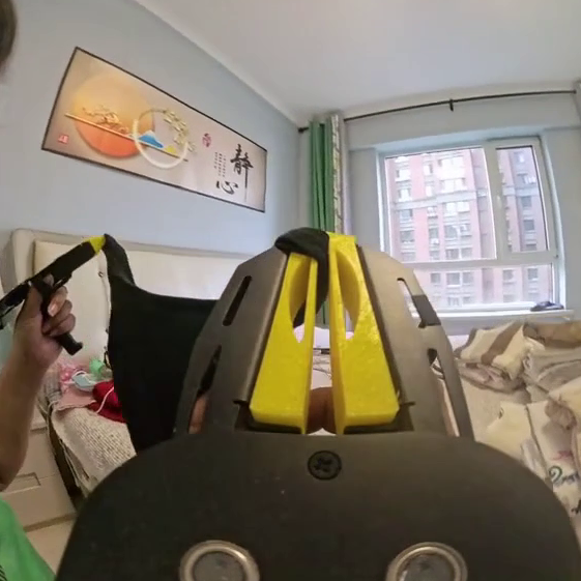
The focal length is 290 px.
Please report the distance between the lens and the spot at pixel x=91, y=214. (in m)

It's 1.701 metres away.

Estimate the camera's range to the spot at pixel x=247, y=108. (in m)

2.952 metres.

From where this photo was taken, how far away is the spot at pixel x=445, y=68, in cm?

Approximately 231.5 centimetres.

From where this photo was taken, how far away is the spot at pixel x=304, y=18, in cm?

188.8 centimetres.

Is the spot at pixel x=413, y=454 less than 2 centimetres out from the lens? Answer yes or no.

No

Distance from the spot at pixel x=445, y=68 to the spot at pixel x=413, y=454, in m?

Straight line: 3.751 metres.

